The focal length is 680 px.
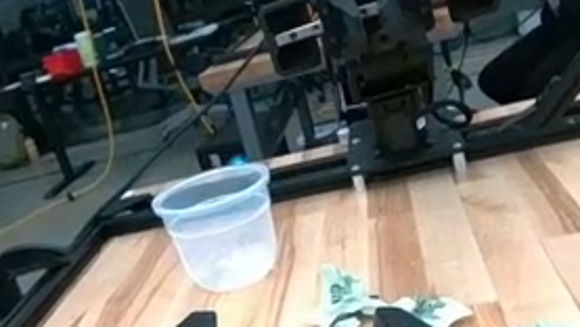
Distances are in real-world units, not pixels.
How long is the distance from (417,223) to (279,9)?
0.738 ft

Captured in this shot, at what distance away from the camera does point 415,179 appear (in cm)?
73.8

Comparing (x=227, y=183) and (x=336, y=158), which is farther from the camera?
(x=336, y=158)

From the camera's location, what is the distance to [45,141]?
183.97 inches

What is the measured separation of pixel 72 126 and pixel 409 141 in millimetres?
4106

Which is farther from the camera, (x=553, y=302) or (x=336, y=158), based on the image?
(x=336, y=158)

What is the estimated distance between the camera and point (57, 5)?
4570mm

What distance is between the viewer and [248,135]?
2100 millimetres

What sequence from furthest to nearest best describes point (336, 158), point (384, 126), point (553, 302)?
point (336, 158) → point (384, 126) → point (553, 302)

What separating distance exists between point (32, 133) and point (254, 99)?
290.8 cm

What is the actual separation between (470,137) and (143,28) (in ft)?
12.235

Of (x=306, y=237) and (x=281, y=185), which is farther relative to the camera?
(x=281, y=185)

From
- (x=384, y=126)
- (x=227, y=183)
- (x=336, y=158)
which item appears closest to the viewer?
(x=227, y=183)

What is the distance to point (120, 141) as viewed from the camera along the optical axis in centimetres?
445.1

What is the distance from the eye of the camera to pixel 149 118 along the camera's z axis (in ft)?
14.549

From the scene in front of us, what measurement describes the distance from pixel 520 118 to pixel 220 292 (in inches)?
14.83

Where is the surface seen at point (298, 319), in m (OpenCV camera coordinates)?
(0.006, 0.119, 0.509)

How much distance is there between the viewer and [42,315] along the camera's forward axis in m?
0.632

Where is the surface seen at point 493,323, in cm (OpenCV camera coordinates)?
(13.0, 10.4, 44.0)

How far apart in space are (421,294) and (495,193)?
0.186 meters

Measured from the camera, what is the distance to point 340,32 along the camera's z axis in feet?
1.889

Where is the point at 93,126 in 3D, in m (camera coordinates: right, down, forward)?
(-1.331, -0.243, 4.520)

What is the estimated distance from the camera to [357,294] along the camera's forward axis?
519mm
